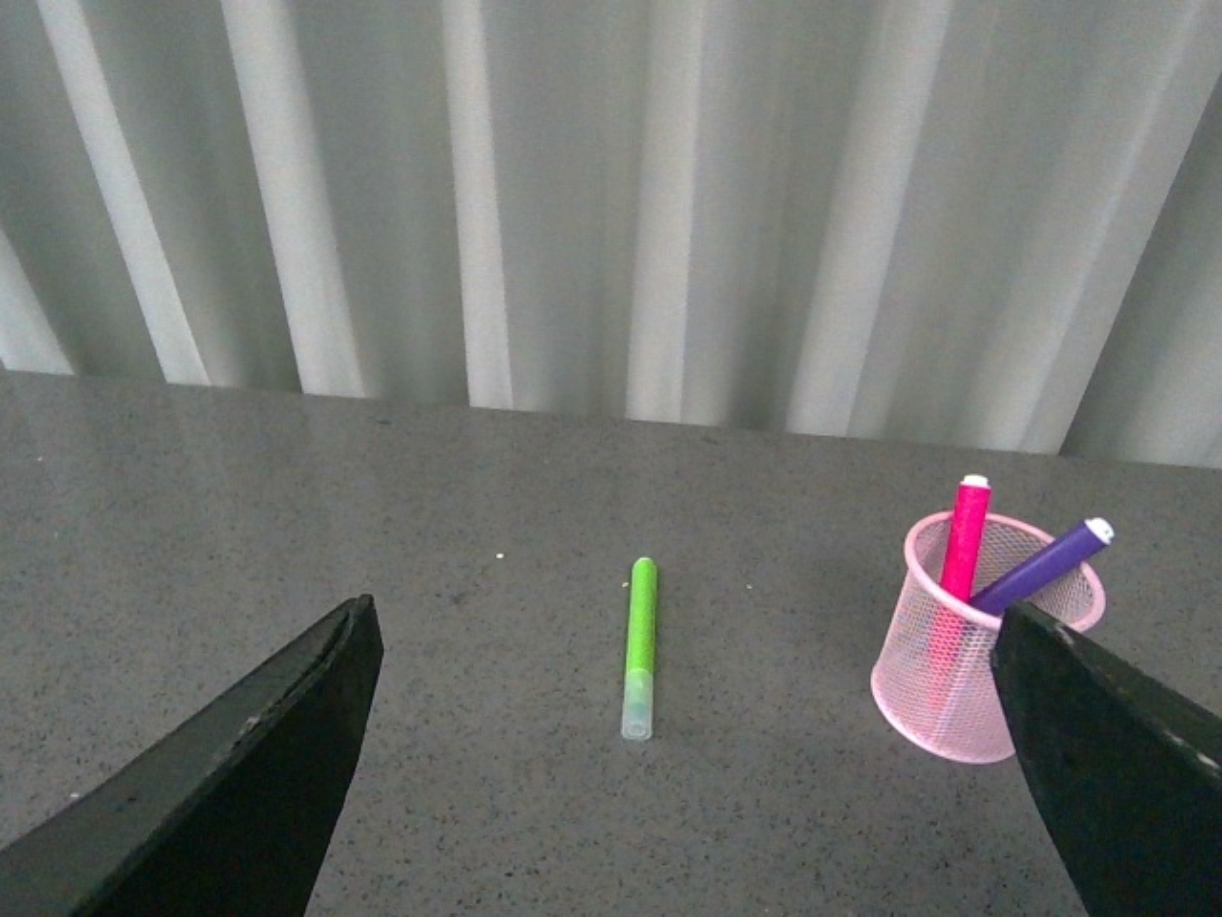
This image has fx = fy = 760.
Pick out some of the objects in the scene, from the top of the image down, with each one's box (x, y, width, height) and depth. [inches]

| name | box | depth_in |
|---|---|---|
| gray curtain | [0, 0, 1222, 466] | 23.5 |
| pink marker | [930, 474, 61, 235] | 13.6 |
| pink mesh cup | [871, 512, 235, 252] | 14.7 |
| purple marker | [968, 518, 145, 97] | 12.4 |
| green marker | [621, 558, 36, 181] | 15.6 |

